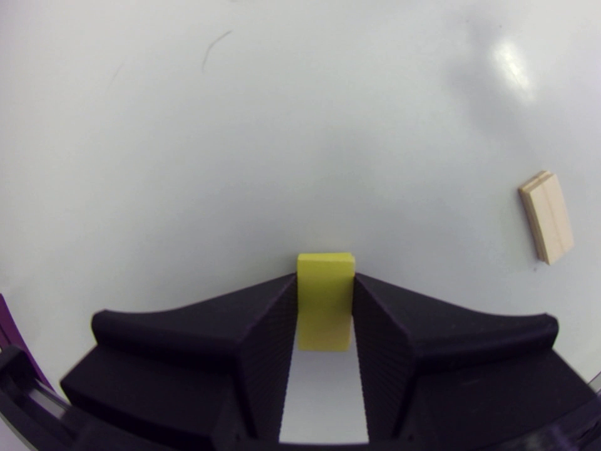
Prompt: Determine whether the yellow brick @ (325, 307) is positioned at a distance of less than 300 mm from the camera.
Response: yep

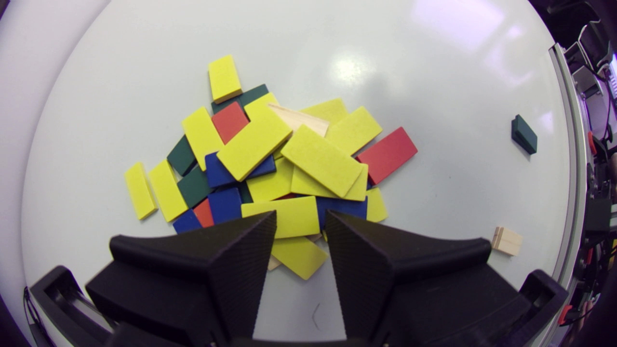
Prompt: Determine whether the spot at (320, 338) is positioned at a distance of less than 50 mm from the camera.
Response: nope

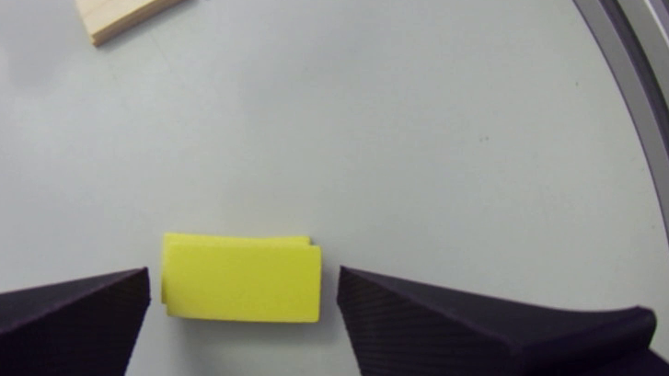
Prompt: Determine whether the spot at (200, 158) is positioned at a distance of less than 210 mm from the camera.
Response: yep

